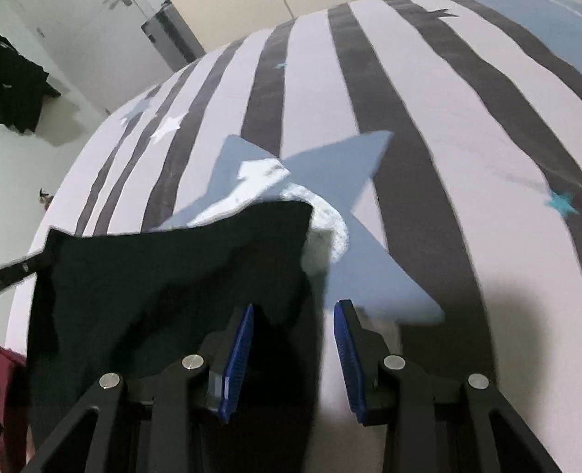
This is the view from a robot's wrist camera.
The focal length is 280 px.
Could you tell me how far apart point (438, 354) and point (293, 37) really are in centimetres? Roughly is fine. Digits only. -> 43
From the camera, how far is point (457, 17) in centimetres? Roughly is fine. Digits only. -> 23
which is deeper point (484, 96) or point (493, 382) -> point (484, 96)
Find the distance between point (167, 292) and the camera. Answer in centimetres. Roughly is fine. Digits only. -> 16
Compute the depth of point (293, 37) in camera coordinates. Answer in centimetres. Roughly is fine. Digits only. -> 35
